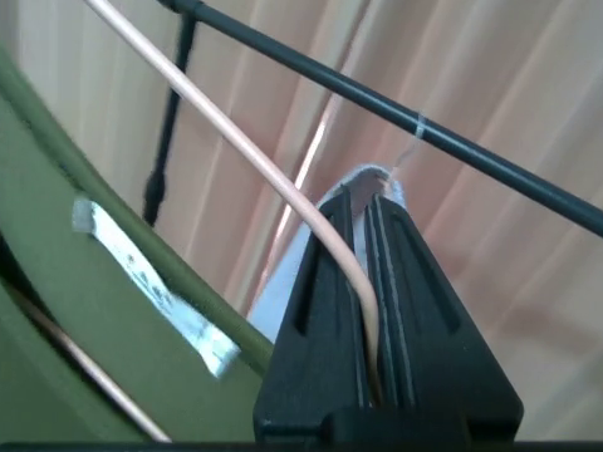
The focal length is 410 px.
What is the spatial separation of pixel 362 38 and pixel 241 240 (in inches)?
20.18

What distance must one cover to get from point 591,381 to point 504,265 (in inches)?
9.70

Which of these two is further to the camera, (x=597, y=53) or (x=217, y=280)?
(x=217, y=280)

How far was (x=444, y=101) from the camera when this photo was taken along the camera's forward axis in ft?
1.92

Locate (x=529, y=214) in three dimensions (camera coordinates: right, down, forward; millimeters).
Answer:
(346, -18, 590)

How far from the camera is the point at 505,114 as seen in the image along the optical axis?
549 millimetres

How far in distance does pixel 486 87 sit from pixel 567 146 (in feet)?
0.45

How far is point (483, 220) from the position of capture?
2.060ft

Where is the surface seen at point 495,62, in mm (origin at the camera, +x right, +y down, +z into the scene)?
(263, -223, 530)

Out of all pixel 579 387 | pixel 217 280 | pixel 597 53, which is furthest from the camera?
pixel 217 280

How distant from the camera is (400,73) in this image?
1.979 feet

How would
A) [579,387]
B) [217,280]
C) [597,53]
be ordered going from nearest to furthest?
[597,53]
[579,387]
[217,280]

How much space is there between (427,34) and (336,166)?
26.9 centimetres

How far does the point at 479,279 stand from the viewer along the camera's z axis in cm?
66.9

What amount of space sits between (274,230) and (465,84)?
0.49 m

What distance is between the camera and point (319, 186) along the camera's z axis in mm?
784

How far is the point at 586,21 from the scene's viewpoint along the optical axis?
1.529ft

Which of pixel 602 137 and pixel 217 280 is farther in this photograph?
pixel 217 280

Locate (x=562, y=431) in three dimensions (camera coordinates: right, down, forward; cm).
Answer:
(47.3, 37.4, 69.5)

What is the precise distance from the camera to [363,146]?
69.5cm

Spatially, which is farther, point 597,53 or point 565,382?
point 565,382

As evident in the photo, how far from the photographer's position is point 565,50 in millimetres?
487

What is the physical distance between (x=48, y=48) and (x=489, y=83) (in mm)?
974
